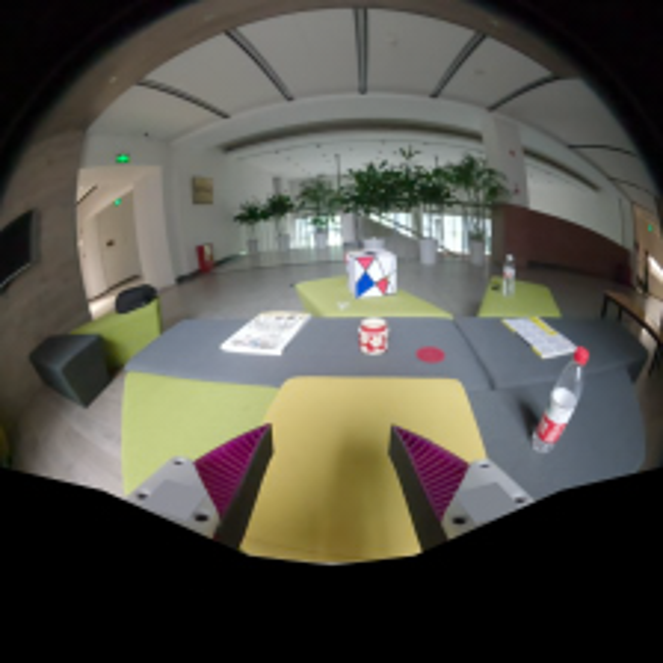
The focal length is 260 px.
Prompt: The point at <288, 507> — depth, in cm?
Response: 33.1 cm

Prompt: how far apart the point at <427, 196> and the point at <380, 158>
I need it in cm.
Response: 415.6 cm

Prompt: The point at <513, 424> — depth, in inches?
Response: 17.5 in

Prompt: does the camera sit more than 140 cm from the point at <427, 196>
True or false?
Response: True

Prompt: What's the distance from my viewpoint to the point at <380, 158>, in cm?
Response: 629.5 cm

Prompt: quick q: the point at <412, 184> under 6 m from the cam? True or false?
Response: True

